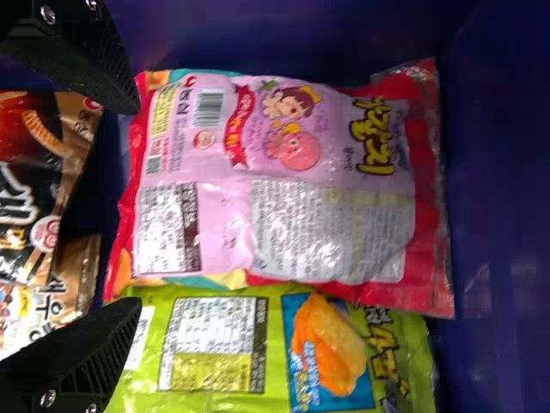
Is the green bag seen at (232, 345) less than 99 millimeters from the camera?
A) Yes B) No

B

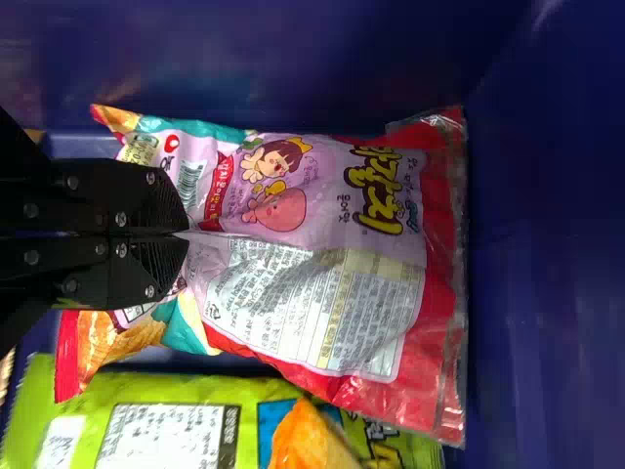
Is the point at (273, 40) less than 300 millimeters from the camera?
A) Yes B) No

A

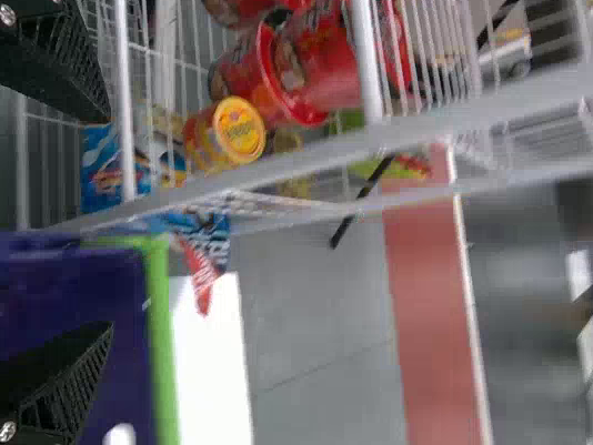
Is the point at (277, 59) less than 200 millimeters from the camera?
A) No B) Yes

A

